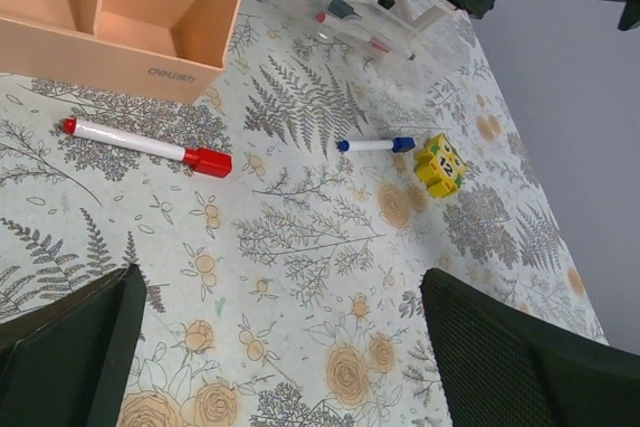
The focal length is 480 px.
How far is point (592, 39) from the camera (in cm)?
70.3
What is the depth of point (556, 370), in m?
0.074
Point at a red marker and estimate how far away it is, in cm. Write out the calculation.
Position in the image: (210, 162)
Edge pixels: (63, 125), (231, 167)
Size in the image = √((231 − 63)² + (167 − 125)²) = 173 px
Actual size ≈ 10.4 cm
Depth = focal length × actual size ÷ size in the image = 480 × 10.4 ÷ 173 = 28.9 cm
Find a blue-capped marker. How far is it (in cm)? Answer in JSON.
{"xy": [398, 145], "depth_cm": 47.1}
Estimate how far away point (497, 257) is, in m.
0.532
